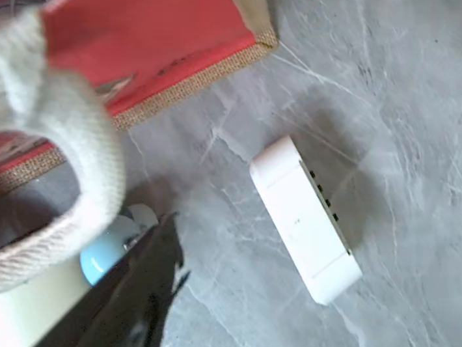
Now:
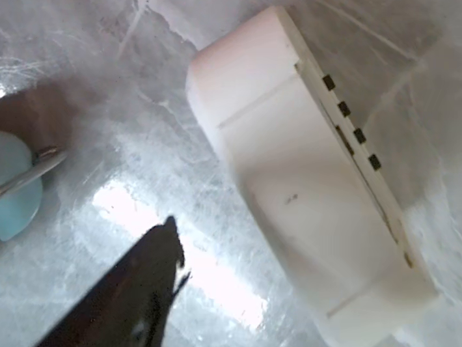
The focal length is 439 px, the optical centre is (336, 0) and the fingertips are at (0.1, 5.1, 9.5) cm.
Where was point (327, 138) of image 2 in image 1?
[314, 197]
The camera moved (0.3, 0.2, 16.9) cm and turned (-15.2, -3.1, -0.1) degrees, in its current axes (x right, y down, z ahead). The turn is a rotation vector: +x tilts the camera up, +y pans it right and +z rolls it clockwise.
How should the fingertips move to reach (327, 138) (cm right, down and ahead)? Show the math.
Match in image 1: (314, 197)
Lens distortion: small, but non-square pixels can throw off triangulation
Estimated depth ≈ 11.2 cm
Right of the camera ≈ -0.2 cm
Down from the camera ≈ 3.3 cm
From the fingertips = (right, down, depth) - fingertips = (-0.2, 3.3, 11.2) - (0.1, 5.1, 9.5) = (-0.3, -1.8, 1.7) cm
Between the fingers? no
